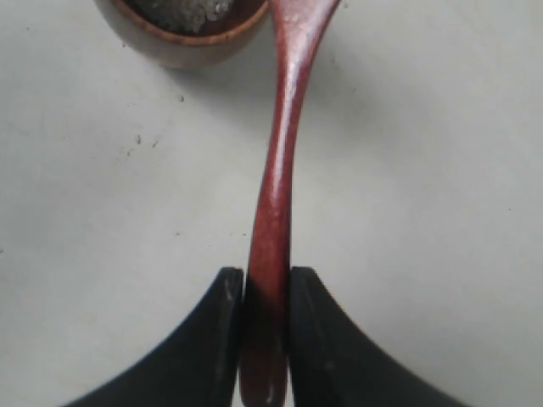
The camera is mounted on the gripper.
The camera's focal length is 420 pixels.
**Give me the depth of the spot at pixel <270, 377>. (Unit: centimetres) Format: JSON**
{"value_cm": 10.1}

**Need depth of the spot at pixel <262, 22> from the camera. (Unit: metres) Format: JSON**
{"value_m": 0.157}

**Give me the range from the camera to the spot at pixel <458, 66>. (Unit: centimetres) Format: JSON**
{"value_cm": 25.9}

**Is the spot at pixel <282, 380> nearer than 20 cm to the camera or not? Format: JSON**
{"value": true}

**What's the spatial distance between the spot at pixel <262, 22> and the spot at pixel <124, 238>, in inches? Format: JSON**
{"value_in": 5.4}

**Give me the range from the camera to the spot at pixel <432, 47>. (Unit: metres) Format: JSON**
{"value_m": 0.251}

